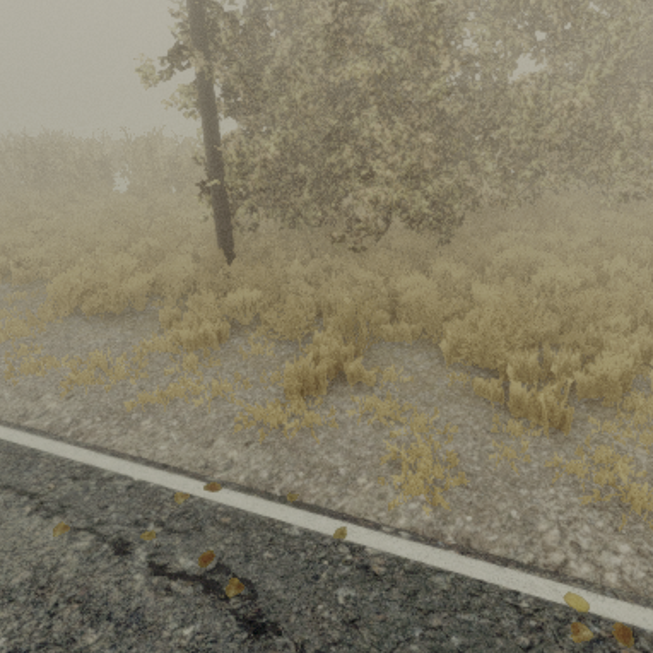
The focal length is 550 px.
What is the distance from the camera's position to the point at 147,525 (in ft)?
14.7

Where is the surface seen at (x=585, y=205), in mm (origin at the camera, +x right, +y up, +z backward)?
(5479, 2579, -11245)

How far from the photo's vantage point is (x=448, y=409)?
5763 millimetres

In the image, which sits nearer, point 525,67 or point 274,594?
point 274,594

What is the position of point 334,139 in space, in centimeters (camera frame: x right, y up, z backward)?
(13, 300, -848)

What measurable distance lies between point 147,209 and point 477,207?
29.3 feet

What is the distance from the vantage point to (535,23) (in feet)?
30.2

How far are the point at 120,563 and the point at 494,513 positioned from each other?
287 cm

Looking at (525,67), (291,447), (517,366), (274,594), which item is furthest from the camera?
(525,67)

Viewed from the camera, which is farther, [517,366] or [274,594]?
[517,366]

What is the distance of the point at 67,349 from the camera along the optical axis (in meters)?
7.74

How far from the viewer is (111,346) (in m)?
7.72

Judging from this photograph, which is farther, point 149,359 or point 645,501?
point 149,359

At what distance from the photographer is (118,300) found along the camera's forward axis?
27.8 ft

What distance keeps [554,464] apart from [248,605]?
2819mm

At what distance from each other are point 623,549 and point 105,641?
141 inches

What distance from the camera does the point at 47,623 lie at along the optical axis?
3752 millimetres

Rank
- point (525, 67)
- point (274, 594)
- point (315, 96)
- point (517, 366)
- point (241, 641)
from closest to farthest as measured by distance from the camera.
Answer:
point (241, 641) < point (274, 594) < point (517, 366) < point (315, 96) < point (525, 67)

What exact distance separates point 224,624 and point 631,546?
2.93 meters

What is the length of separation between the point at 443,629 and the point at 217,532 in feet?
5.89

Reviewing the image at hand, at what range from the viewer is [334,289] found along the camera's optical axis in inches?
321

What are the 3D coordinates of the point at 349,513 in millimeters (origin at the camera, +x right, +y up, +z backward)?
(197, -1499, -4579)

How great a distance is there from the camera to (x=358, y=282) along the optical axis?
8.45 m
